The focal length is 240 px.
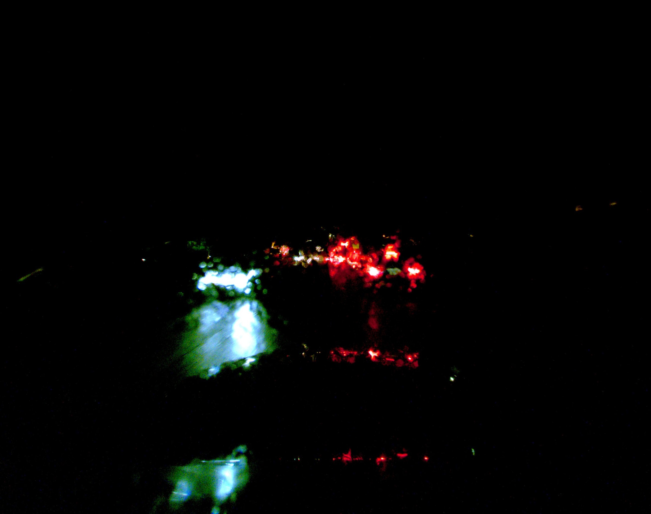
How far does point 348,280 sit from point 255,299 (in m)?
6.92

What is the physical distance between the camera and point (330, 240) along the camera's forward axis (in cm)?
6433

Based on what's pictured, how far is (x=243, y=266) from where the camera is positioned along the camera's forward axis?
42.5 ft

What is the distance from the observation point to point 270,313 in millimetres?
6824

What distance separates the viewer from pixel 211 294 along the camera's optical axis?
33.5ft

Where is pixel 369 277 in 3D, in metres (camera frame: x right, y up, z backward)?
(1.55, -0.85, -9.56)

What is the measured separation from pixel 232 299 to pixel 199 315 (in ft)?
13.2

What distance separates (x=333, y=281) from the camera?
47.9 feet

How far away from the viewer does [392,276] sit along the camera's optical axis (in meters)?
9.27

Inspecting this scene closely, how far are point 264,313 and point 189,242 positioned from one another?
1978 inches

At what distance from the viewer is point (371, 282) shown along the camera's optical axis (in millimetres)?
9364

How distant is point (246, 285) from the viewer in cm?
1067

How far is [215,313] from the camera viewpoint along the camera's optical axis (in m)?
6.72

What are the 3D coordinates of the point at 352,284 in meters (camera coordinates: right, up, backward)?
(1.18, -1.52, -12.70)

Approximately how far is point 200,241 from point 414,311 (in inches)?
2072

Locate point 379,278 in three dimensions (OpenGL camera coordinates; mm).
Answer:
(1897, -882, -9260)

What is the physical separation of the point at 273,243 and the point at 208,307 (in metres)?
52.5
